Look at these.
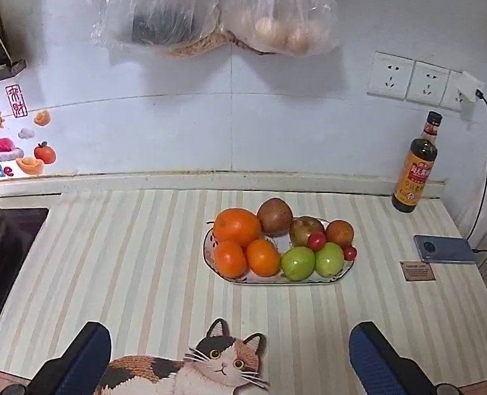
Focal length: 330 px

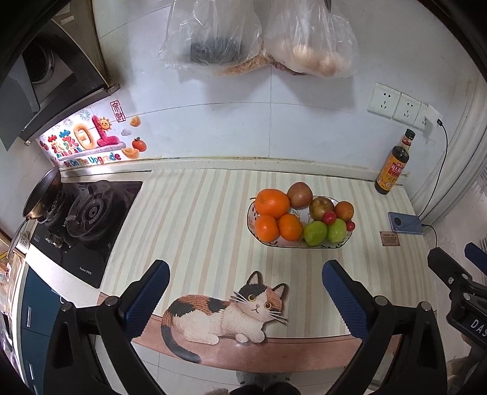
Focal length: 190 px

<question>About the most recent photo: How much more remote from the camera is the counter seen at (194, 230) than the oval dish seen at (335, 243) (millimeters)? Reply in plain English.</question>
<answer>It's 69 millimetres farther away.</answer>
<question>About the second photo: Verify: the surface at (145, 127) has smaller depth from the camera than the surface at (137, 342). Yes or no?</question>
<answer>No.</answer>
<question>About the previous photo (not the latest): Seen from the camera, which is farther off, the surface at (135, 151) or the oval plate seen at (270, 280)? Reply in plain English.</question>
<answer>Farther: the surface at (135, 151)</answer>
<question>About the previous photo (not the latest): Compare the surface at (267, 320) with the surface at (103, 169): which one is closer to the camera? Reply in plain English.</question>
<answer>The surface at (267, 320) sits closer.</answer>
